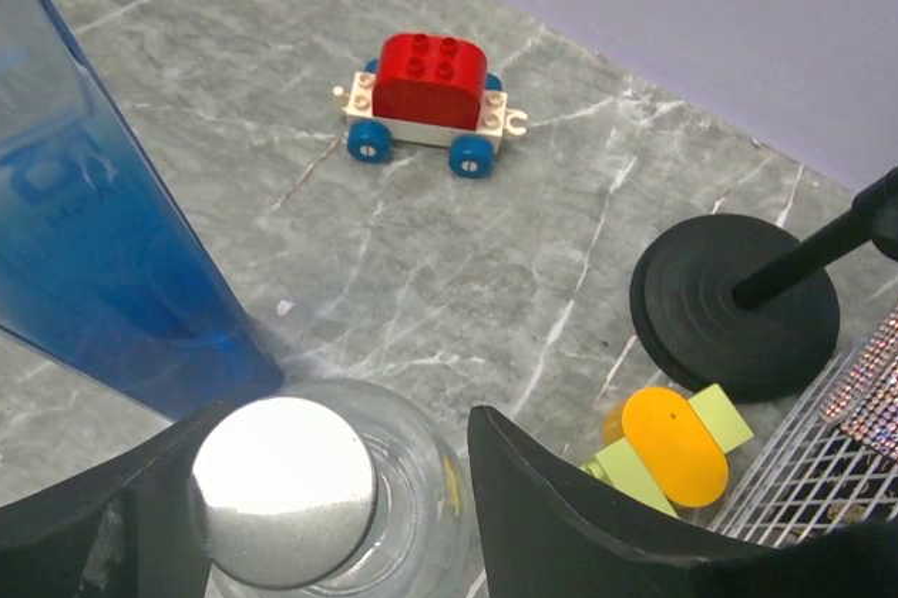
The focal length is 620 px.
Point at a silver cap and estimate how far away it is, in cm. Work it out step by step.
Pixel: (283, 490)
Endpoints: (265, 398), (302, 585)
Size in pixels = sqrt((302 - 265)**2 + (585 - 398)**2) = 191 px
Real size ~ 3.2 cm
Depth = focal length * real size / size in pixels = 620 * 3.2 / 191 = 10.4 cm
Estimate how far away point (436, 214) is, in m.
0.388
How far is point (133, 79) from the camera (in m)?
0.421
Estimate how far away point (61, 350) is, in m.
0.187
